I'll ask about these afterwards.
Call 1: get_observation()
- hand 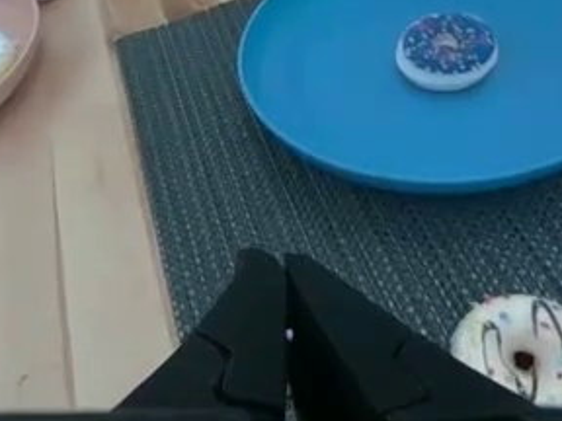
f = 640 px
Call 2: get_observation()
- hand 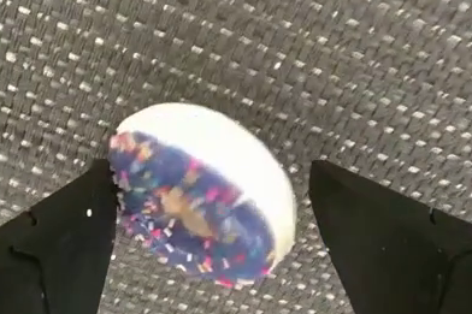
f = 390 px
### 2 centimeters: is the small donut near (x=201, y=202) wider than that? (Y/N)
Y

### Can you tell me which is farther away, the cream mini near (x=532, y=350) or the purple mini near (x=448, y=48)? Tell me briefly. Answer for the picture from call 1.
The farther one is the purple mini.

